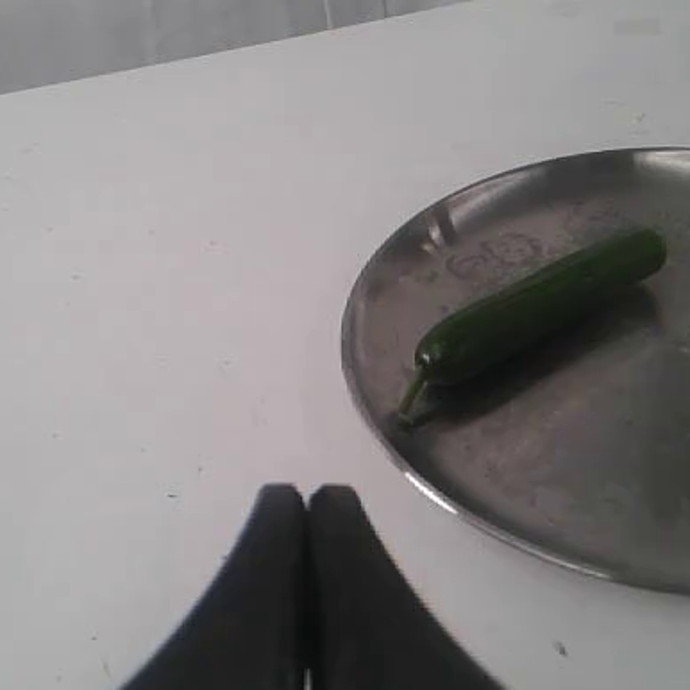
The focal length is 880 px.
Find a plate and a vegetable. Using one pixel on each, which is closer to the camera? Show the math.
Plate: at (656, 481), depth ≈ 26.6 cm
Vegetable: at (535, 304), depth ≈ 30.9 cm
Depths: 26.6 < 30.9
Answer: plate
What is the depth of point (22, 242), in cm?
45.3
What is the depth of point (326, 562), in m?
0.093
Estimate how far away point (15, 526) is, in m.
0.291
